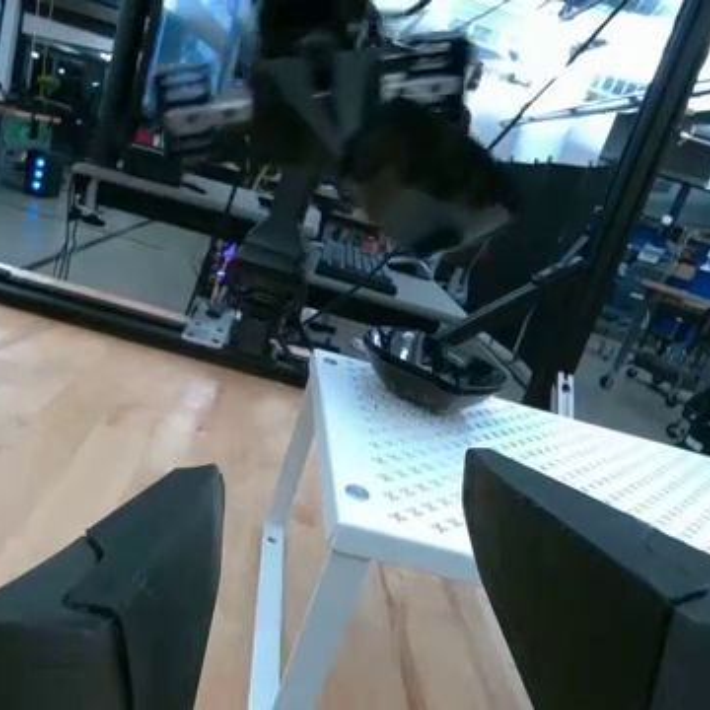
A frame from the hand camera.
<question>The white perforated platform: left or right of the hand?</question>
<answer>Relative to the end effector, the white perforated platform falls on the right.</answer>
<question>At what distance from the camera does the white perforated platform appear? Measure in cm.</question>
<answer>The picture puts the white perforated platform at a depth of 29.7 centimetres.</answer>
